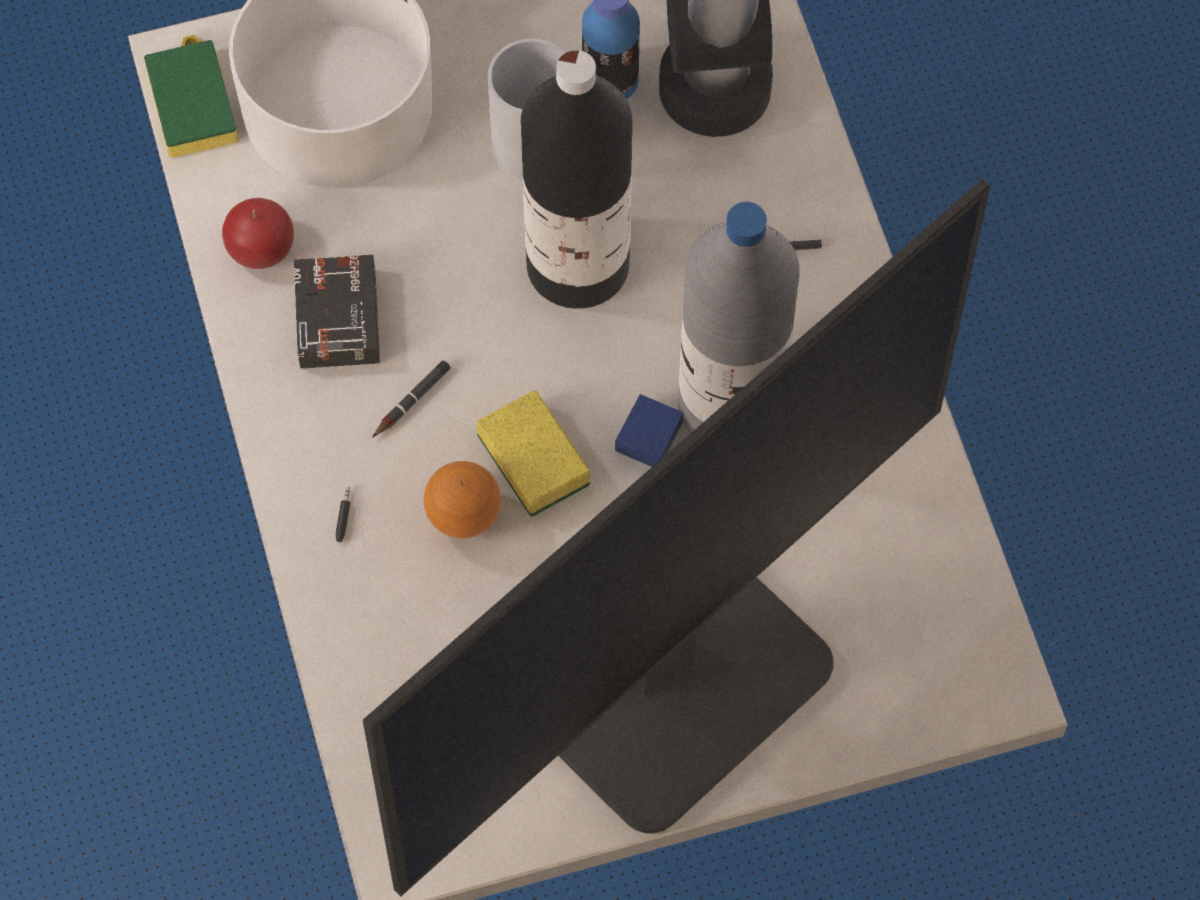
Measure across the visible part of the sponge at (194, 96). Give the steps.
Actual size ≈ 6.1 cm
Edges: (156, 107), (225, 89)
Size in pixels = √((225 − 156)² + (107 − 89)²) = 71 px
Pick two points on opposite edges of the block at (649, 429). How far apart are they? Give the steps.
Actual size ≈ 5.3 cm
Edges: (634, 459), (662, 404)
Size in pixels = √((662 − 634)² + (459 − 404)²) = 62 px
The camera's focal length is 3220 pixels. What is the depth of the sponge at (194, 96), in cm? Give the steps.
Distance = focal length × actual size ÷ size in pixels = 3220 × 6.1 ÷ 71 = 276.6 cm
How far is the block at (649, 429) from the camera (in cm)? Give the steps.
Distance = focal length × actual size ÷ size in pixels = 3220 × 5.3 ÷ 62 = 275.3 cm
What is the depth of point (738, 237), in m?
2.40
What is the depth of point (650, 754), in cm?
253.7
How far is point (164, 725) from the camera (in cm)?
330.3
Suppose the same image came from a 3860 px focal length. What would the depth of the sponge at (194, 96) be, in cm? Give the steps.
Distance = focal length × actual size ÷ size in pixels = 3860 × 6.1 ÷ 71 = 331.6 cm
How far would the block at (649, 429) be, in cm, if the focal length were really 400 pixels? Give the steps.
Distance = focal length × actual size ÷ size in pixels = 400 × 5.3 ÷ 62 = 34.2 cm
